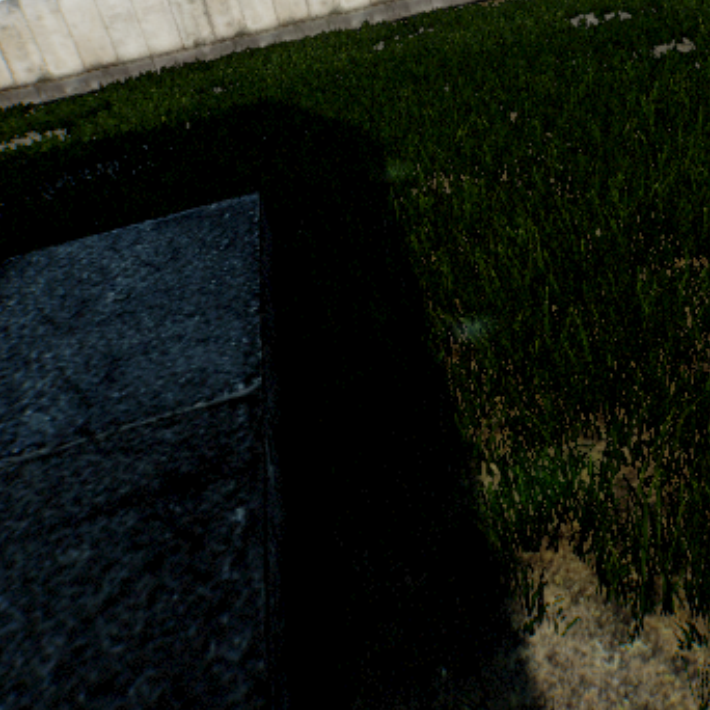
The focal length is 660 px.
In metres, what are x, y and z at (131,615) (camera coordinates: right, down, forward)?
(-0.99, 1.14, 3.41)

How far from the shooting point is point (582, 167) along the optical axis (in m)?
7.54

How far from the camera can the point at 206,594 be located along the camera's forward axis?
11.1 ft

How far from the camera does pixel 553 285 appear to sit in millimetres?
5305

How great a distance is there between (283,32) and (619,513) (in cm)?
2491

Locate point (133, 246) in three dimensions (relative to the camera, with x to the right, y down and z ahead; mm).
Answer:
(-2432, -1267, 7615)

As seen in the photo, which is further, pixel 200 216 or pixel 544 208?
pixel 200 216

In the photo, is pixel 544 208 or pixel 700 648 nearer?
pixel 700 648

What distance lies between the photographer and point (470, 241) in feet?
22.9

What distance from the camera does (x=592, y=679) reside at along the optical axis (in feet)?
10.6

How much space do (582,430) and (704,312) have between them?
148 cm

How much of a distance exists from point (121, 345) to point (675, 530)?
4276 mm

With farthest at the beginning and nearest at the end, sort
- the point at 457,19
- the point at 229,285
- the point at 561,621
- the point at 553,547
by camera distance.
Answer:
the point at 457,19 → the point at 229,285 → the point at 553,547 → the point at 561,621

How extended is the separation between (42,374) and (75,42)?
23046mm

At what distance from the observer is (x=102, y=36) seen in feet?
78.5

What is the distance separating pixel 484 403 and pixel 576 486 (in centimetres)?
90

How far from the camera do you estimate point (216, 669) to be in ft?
10.0

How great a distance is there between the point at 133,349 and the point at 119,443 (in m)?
1.20

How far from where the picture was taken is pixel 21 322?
21.5 feet

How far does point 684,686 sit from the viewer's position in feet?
10.2

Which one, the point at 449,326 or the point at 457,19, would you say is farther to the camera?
the point at 457,19

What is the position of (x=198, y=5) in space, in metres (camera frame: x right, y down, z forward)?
(-5.85, -13.07, 23.65)

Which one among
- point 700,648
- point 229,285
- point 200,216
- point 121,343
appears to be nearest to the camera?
point 700,648
